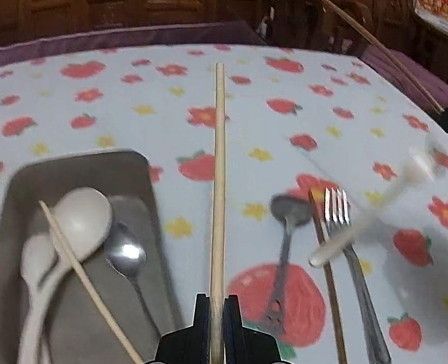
- foreground pick, the metal tray at (131, 175) vs the tablecloth at (87, 112): the metal tray
- foreground pick, the spot at pixel (408, 118) vs the pale chopstick at (218, 199): the pale chopstick at (218, 199)
- foreground pick, the spot at pixel (232, 52) vs the spot at pixel (52, 350): the spot at pixel (52, 350)
- foreground pick, the spot at pixel (15, 136) vs the spot at pixel (31, 19): the spot at pixel (15, 136)
- foreground pick, the spot at pixel (208, 140) vs the spot at pixel (173, 298): the spot at pixel (173, 298)
